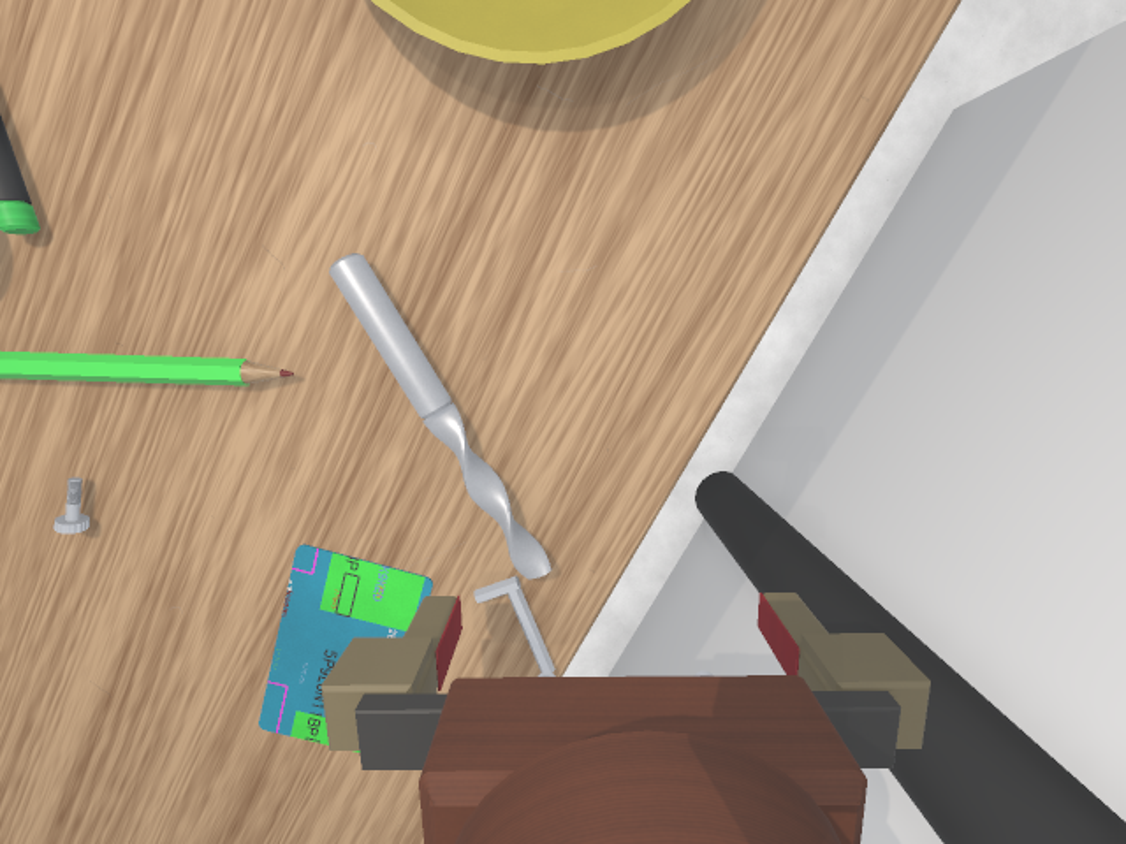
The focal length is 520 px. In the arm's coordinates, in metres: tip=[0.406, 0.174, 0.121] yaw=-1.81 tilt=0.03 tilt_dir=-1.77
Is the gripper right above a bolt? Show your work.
Bolt: at (73, 510)
Spot straight below the gripper: (598, 555)
Error right in the picture ~ -0.193 m
Error up in the picture ~ 0.027 m
Picture right, in the arm's axes = (cos(yaw), sin(yaw)) = (cos(-1.81), sin(-1.81)) = (-0.237, -0.972)
Picture up, in the arm's axes = (-sin(yaw), cos(yaw)) = (0.972, -0.237)
Move = error right * picture right + error up * picture up = -0.193 * (-0.237, -0.972) + 0.027 * (0.972, -0.237) = (0.072, 0.181) m
Target = tip + move = (0.406, 0.174) + (0.072, 0.181) = (0.478, 0.355) m
Length of the move = sqrt(0.072**2 + 0.181**2) = 0.195 m
Lined up (within 0.02 m)? 0.195 >= 0.02, so no
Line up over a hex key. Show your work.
Hex key: at (521, 614)
Spot straight below the gripper: (598, 555)
Error right in the picture ~ -0.031 m
Error up in the picture ~ -0.022 m
Picture right, in the arm's axes = (cos(yaw), sin(yaw)) = (cos(-1.81), sin(-1.81)) = (-0.237, -0.972)
Picture up, in the arm's axes = (-sin(yaw), cos(yaw)) = (0.972, -0.237)
Move = error right * picture right + error up * picture up = -0.031 * (-0.237, -0.972) + (-0.022) * (0.972, -0.237) = (-0.014, 0.035) m
Target = tip + move = (0.406, 0.174) + (-0.014, 0.035) = (0.392, 0.209) m
Length of the move = sqrt((-0.014)**2 + 0.035**2) = 0.038 m
Lined up already (within 0.02 m)? 0.038 >= 0.02, so no
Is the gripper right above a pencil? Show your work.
Pencil: at (134, 368)
Spot straight below the gripper: (598, 555)
Error right in the picture ~ -0.159 m
Error up in the picture ~ 0.078 m
Picture right, in the arm's axes = (cos(yaw), sin(yaw)) = (cos(-1.81), sin(-1.81)) = (-0.237, -0.972)
Picture up, in the arm's axes = (-sin(yaw), cos(yaw)) = (0.972, -0.237)
Move = error right * picture right + error up * picture up = -0.159 * (-0.237, -0.972) + 0.078 * (0.972, -0.237) = (0.113, 0.136) m
Target = tip + move = (0.406, 0.174) + (0.113, 0.136) = (0.519, 0.310) m
Length of the move = sqrt(0.113**2 + 0.136**2) = 0.177 m
Lined up (within 0.02 m)? 0.177 >= 0.02, so no
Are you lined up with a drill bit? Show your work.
Drill bit: at (433, 403)
Spot straight below the gripper: (598, 555)
Error right in the picture ~ -0.057 m
Error up in the picture ~ 0.063 m
Picture right, in the arm's axes = (cos(yaw), sin(yaw)) = (cos(-1.81), sin(-1.81)) = (-0.237, -0.972)
Picture up, in the arm's axes = (-sin(yaw), cos(yaw)) = (0.972, -0.237)
Move = error right * picture right + error up * picture up = -0.057 * (-0.237, -0.972) + 0.063 * (0.972, -0.237) = (0.075, 0.040) m
Target = tip + move = (0.406, 0.174) + (0.075, 0.040) = (0.481, 0.214) m
Length of the move = sqrt(0.075**2 + 0.040**2) = 0.085 m
Lined up (within 0.02 m)? 0.085 >= 0.02, so no
